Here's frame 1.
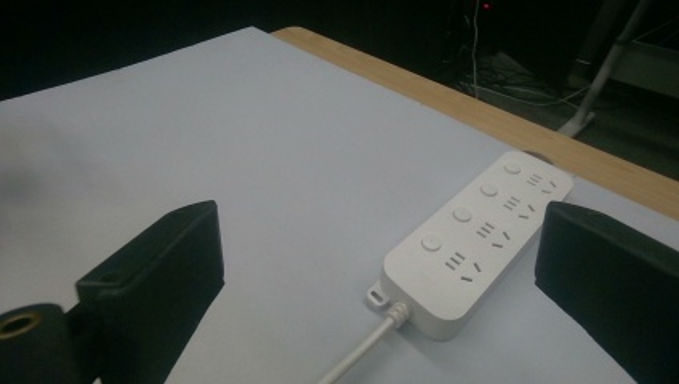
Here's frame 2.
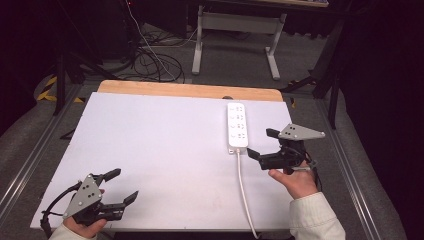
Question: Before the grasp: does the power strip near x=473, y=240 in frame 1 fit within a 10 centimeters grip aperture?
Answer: Yes.

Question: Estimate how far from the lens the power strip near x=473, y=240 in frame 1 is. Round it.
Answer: It's 27 centimeters away.

